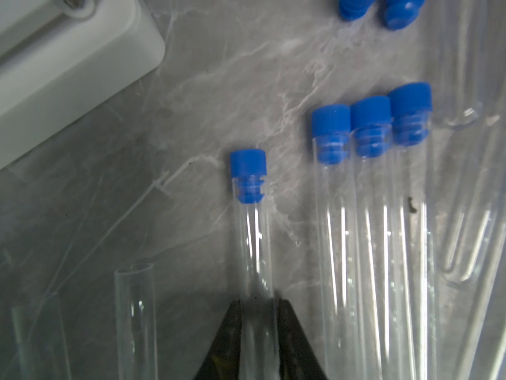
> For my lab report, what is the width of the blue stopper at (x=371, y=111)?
0.015 m
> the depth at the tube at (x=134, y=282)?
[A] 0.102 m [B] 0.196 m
[A]
